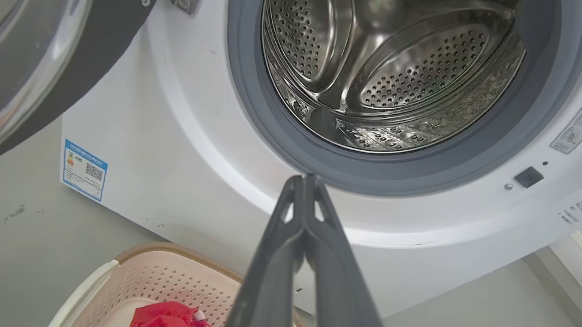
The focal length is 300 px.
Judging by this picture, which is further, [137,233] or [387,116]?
[387,116]

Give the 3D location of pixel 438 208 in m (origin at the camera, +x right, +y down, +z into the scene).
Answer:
(0.193, 0.060, 0.378)

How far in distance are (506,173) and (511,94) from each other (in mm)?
90

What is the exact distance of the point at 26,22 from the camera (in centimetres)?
15.8

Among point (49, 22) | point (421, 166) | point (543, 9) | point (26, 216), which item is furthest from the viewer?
point (26, 216)

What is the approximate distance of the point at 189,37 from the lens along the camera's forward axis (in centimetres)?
32.2

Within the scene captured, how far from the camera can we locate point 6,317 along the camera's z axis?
0.390 metres

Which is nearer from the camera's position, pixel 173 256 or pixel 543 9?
pixel 543 9

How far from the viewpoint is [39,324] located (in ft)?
1.318

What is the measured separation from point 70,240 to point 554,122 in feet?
2.204

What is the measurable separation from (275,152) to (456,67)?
49.9cm

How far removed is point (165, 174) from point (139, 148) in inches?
1.91

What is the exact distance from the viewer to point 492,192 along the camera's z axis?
34.3 cm

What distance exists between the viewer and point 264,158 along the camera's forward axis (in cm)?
39.9

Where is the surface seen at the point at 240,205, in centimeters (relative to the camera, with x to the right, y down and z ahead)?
(-7.2, 6.1, 43.1)

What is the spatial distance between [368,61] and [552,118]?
43.2 centimetres

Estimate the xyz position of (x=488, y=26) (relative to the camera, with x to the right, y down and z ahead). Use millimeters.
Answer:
(400, -279, 574)

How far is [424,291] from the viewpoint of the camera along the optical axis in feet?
1.501

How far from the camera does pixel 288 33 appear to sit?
0.672 m

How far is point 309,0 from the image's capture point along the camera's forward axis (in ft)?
2.038

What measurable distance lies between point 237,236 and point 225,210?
58 mm

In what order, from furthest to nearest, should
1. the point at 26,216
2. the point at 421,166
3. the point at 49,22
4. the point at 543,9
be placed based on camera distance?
the point at 26,216 → the point at 421,166 → the point at 543,9 → the point at 49,22

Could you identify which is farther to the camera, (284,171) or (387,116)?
(387,116)
